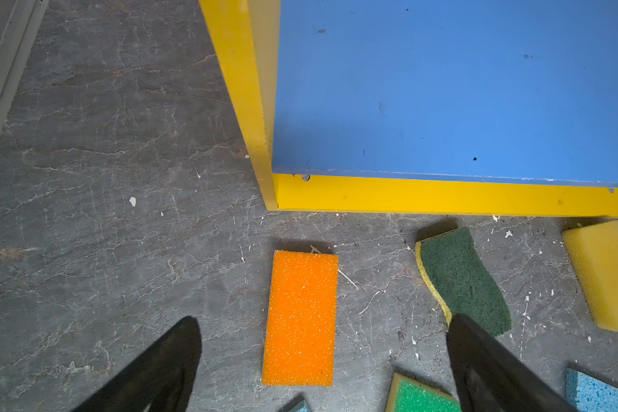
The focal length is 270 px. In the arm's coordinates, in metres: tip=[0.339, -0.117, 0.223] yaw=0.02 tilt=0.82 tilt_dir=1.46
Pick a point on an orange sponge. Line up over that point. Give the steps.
Orange sponge: at (298, 362)
Spot straight below the gripper: (299, 302)
Offset right in the picture ≈ 0.001 m
Offset up in the picture ≈ -0.050 m
Picture right, in the arm's axes = (cos(yaw), sin(yaw)) = (cos(0.02), sin(0.02)) = (1.000, 0.020)
Picture up, in the arm's axes = (-sin(yaw), cos(yaw)) = (-0.020, 1.000)
Move = offset right * picture right + offset up * picture up = 0.001 * (1.000, 0.020) + (-0.050) * (-0.020, 1.000) = (0.002, -0.050) m
New position = tip + move = (0.339, -0.117) + (0.002, -0.050) = (0.341, -0.167) m
Distance to move = sqrt(0.002^2 + (-0.050)^2) = 0.050 m
Lined up before the move (within 0.02 m)? 0.050 >= 0.02, so no
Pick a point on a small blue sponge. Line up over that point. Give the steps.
Small blue sponge: at (605, 404)
Spot straight below the gripper: (299, 302)
Offset right in the picture ≈ 0.333 m
Offset up in the picture ≈ -0.099 m
Picture right, in the arm's axes = (cos(yaw), sin(yaw)) = (cos(0.02), sin(0.02)) = (1.000, 0.020)
Picture up, in the arm's axes = (-sin(yaw), cos(yaw)) = (-0.020, 1.000)
Move = offset right * picture right + offset up * picture up = 0.333 * (1.000, 0.020) + (-0.099) * (-0.020, 1.000) = (0.335, -0.092) m
New position = tip + move = (0.339, -0.117) + (0.335, -0.092) = (0.674, -0.209) m
Distance to move = sqrt(0.335^2 + (-0.092)^2) = 0.347 m
Lined up before the move (within 0.02 m)? 0.347 >= 0.02, so no
